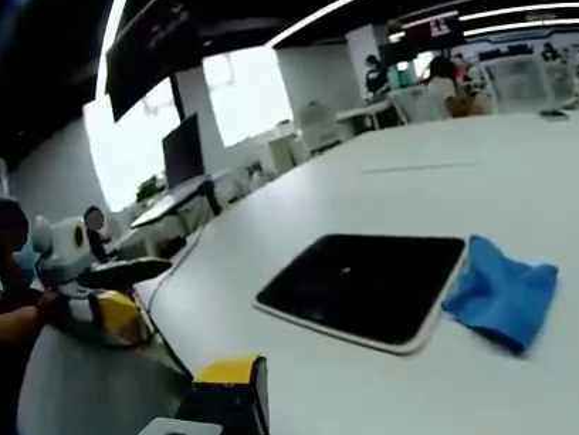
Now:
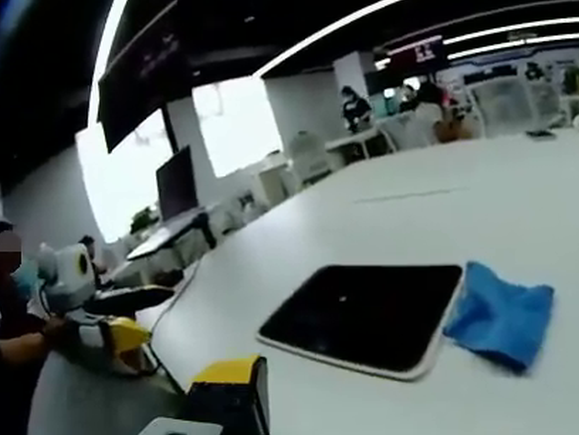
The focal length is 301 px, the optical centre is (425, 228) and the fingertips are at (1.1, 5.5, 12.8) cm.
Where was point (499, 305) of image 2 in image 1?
[502, 283]
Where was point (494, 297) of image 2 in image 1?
[497, 274]
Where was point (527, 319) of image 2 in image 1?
[527, 297]
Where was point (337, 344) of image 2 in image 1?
[334, 314]
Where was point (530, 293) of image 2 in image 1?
[533, 272]
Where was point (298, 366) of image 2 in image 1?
[296, 336]
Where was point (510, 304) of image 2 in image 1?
[512, 282]
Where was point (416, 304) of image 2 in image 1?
[417, 277]
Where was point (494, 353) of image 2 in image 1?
[492, 331]
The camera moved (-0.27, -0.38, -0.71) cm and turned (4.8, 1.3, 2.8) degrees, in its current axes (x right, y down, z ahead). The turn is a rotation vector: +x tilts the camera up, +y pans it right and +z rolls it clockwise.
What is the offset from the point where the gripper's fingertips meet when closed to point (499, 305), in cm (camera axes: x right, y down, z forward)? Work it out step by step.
In image 1: (502, 283)
Lens distortion: small
With the camera's turn undone = (502, 283) rotated by (-4.8, -1.3, -2.8) degrees = (499, 305)
Shift in x = 499 - 499 = 0 px, too small to triangulate
Depth by eye: about 23.8 cm
Right of the camera: about 6.2 cm
Down from the camera: about 6.4 cm
From the fingertips = (right, down, depth) - fingertips = (6.2, 6.4, 23.8) - (1.1, 5.5, 12.8) = (5.1, 0.9, 11.0) cm
If I closed now, would that point be between the fingertips? no
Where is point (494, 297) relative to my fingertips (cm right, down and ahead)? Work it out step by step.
In image 1: (497, 274)
Lens distortion: small
With the camera's turn undone = (497, 274) rotated by (-4.8, -1.3, -2.8) degrees = (494, 296)
Shift in y = 296 - 297 = -1 px, too small to triangulate
Depth by eye: about 24.8 cm
Right of the camera: about 5.9 cm
Down from the camera: about 5.9 cm
From the fingertips = (right, down, depth) - fingertips = (5.9, 5.9, 24.8) - (1.1, 5.5, 12.8) = (4.8, 0.4, 12.0) cm
If I closed now, would that point be between the fingertips? no
